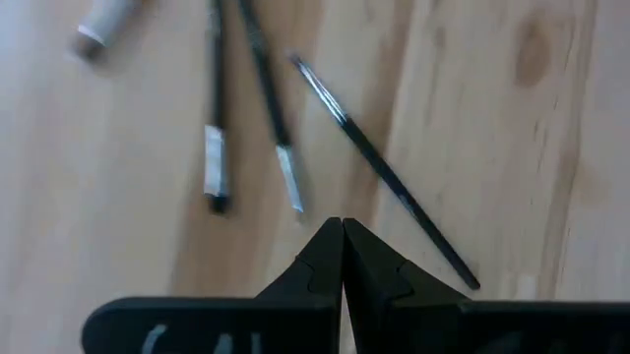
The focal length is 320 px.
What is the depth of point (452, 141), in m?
0.156
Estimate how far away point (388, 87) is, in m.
0.154
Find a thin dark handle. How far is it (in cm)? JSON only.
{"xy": [370, 153], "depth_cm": 15.2}
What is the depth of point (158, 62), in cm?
14.7
